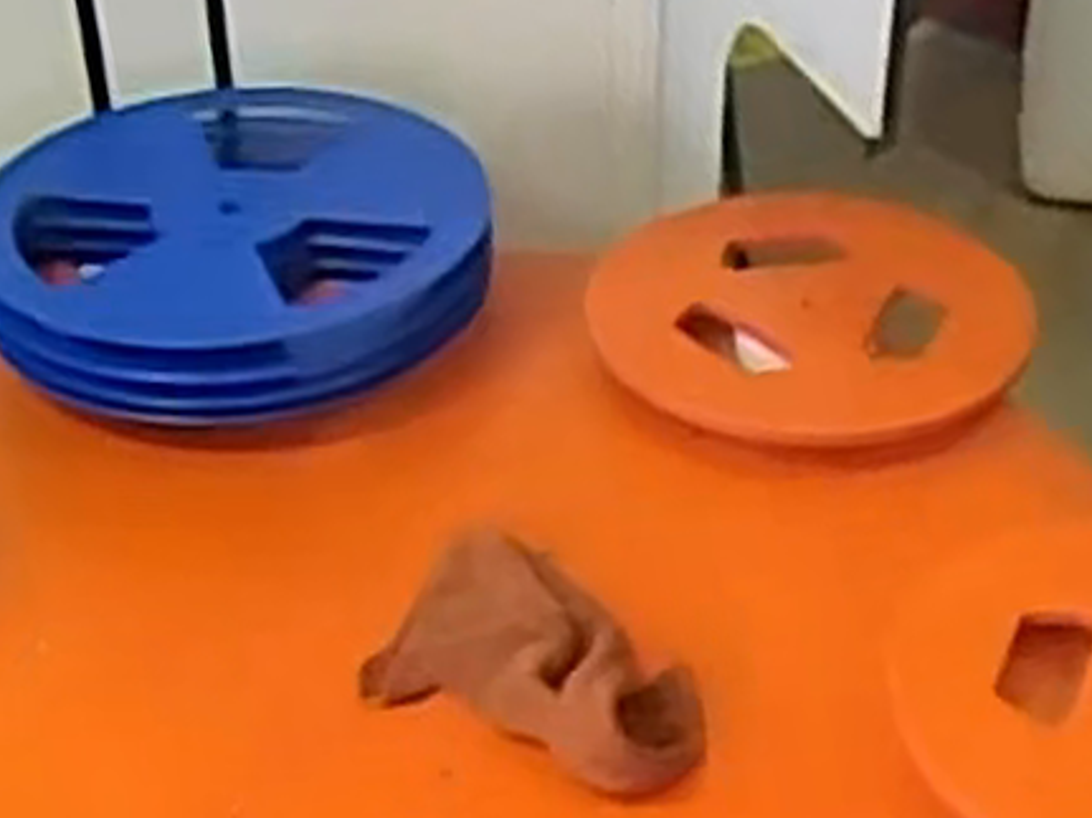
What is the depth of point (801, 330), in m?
1.24
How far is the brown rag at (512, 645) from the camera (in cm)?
103.4
